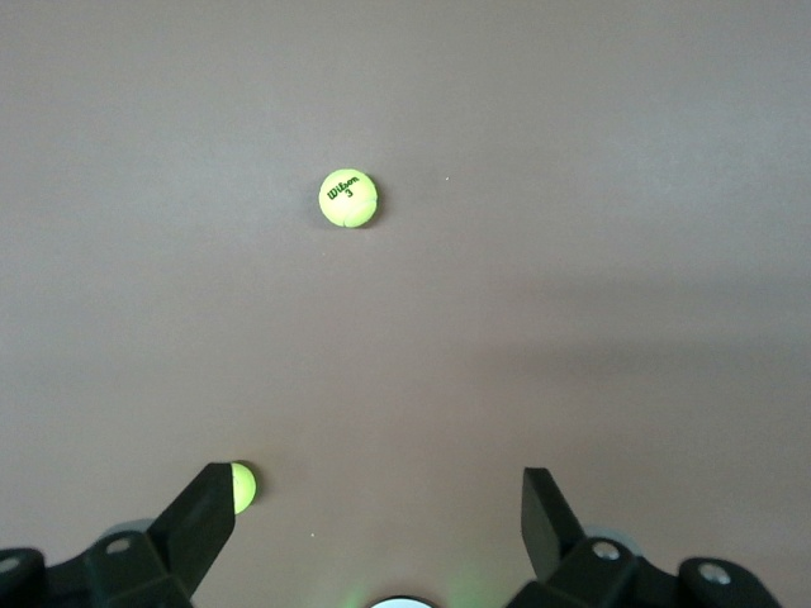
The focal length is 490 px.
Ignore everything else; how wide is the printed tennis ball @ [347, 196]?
The printed tennis ball @ [347, 196]: about 0.067 m.
